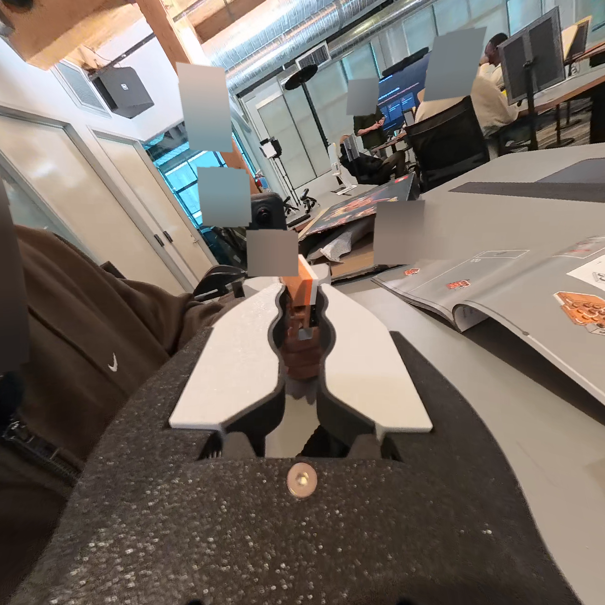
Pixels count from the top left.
Q: For my depth test, please say which of the surface at (361, 365) and the surface at (61, 72) is the farther object.
A: The surface at (61, 72)
Q: What's the depth to the surface at (188, 239)?
A: 388.7 centimeters
Q: Which sits in front relative to the camera, the surface at (92, 239) or the surface at (358, 397)?
A: The surface at (358, 397)
Q: I'm trying to figure out if the surface at (492, 504) or the surface at (345, 432) is closer to the camera. Which?
A: The surface at (492, 504)
Q: need distance the surface at (345, 432) to the surface at (361, 365)
A: 2.0 centimeters
